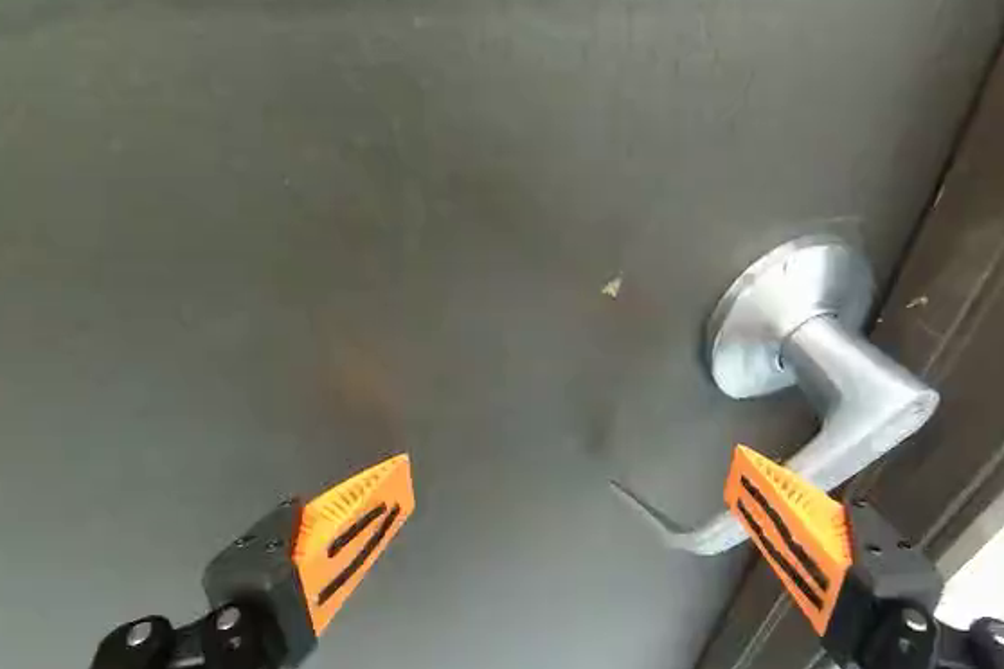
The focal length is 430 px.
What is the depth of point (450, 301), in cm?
15.3
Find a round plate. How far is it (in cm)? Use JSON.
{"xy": [815, 276], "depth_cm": 18.3}
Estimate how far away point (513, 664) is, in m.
0.336
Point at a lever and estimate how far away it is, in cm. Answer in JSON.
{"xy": [785, 326], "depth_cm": 18.7}
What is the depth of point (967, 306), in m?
0.185
